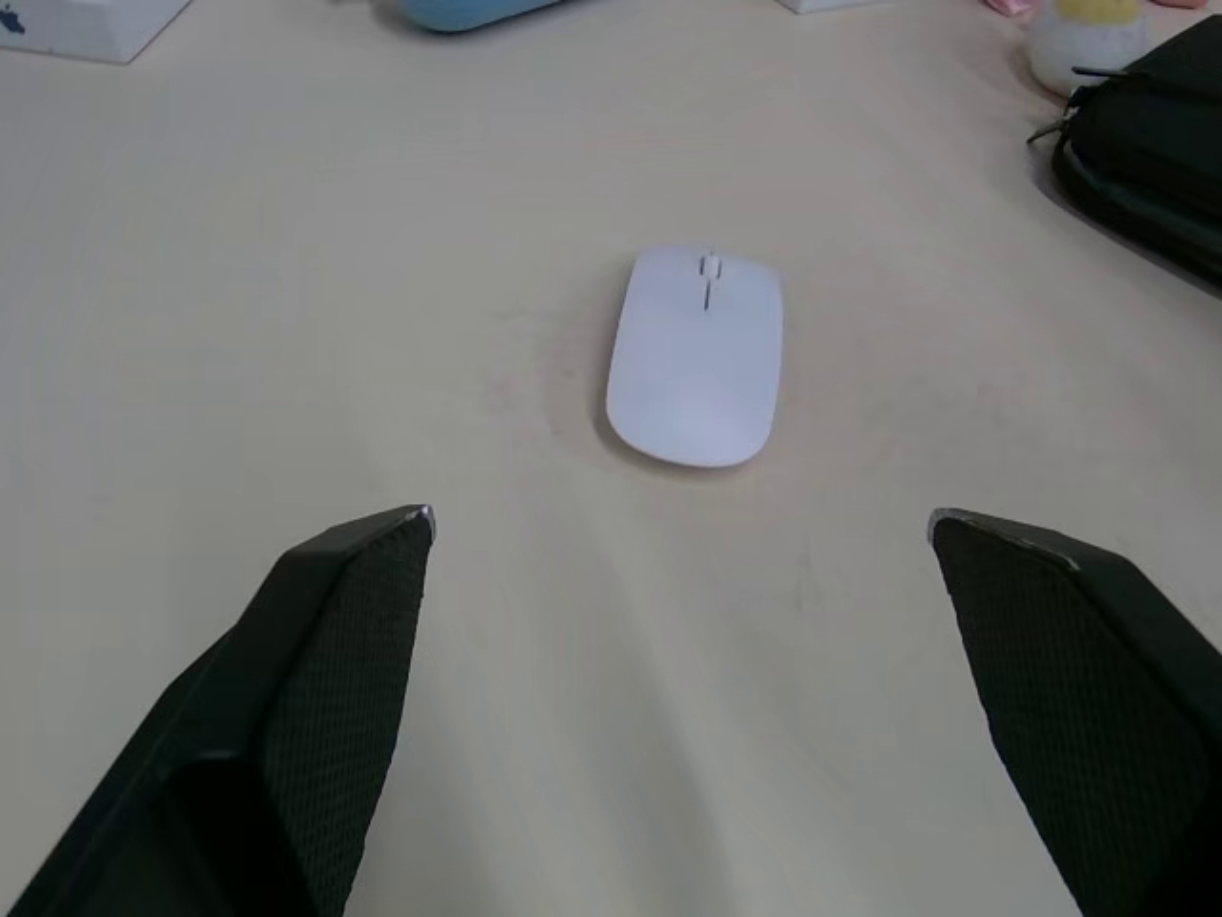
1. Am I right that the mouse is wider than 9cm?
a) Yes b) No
b
